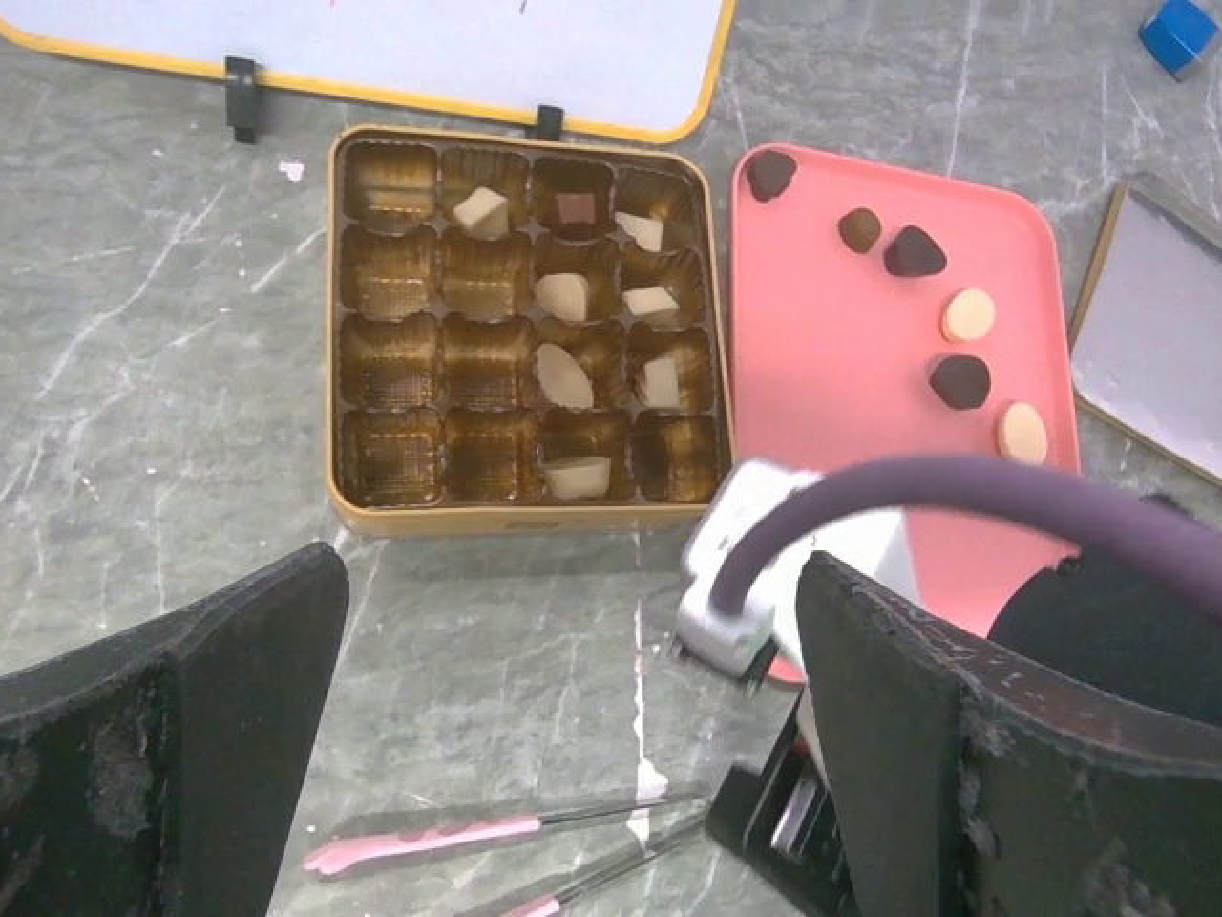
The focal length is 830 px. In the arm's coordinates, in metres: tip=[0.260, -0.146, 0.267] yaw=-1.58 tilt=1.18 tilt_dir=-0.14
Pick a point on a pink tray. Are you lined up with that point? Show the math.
Pink tray: at (837, 323)
Where the gripper would land if it went straight down: (422, 641)
Offset right in the picture: about 0.221 m
Offset up in the picture: about 0.186 m
Picture right, in the arm's axes = (cos(yaw), sin(yaw)) = (cos(-1.58), sin(-1.58)) = (-0.009, -1.000)
Picture up, in the arm's axes = (-sin(yaw), cos(yaw)) = (1.000, -0.009)
Move = offset right * picture right + offset up * picture up = 0.221 * (-0.009, -1.000) + 0.186 * (1.000, -0.009) = (0.184, -0.223) m
New position = tip + move = (0.260, -0.146) + (0.184, -0.223) = (0.444, -0.369) m
Length of the move = sqrt(0.184^2 + (-0.223)^2) = 0.289 m
Lined up (within 0.02 m)? 0.289 >= 0.02, so no
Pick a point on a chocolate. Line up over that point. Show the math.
Chocolate: at (915, 258)
Where the gripper would land if it went straight down: (422, 641)
Offset right in the picture: about 0.265 m
Offset up in the picture: about 0.226 m
Picture right, in the arm's axes = (cos(yaw), sin(yaw)) = (cos(-1.58), sin(-1.58)) = (-0.009, -1.000)
Picture up, in the arm's axes = (-sin(yaw), cos(yaw)) = (1.000, -0.009)
Move = offset right * picture right + offset up * picture up = 0.265 * (-0.009, -1.000) + 0.226 * (1.000, -0.009) = (0.224, -0.267) m
New position = tip + move = (0.260, -0.146) + (0.224, -0.267) = (0.484, -0.413) m
Length of the move = sqrt(0.224^2 + (-0.267)^2) = 0.349 m
Lined up to begin with (within 0.02 m)? 0.349 >= 0.02, so no
